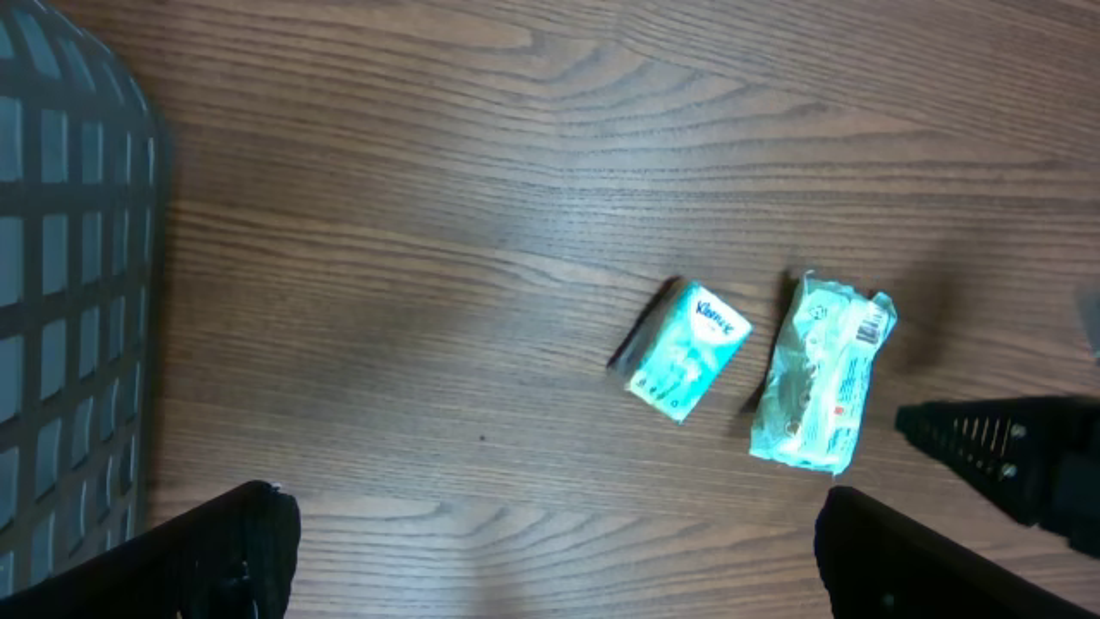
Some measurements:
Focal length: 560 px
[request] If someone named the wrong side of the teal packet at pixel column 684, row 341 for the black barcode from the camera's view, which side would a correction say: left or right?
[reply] Right
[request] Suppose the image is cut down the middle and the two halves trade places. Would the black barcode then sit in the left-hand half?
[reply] Yes
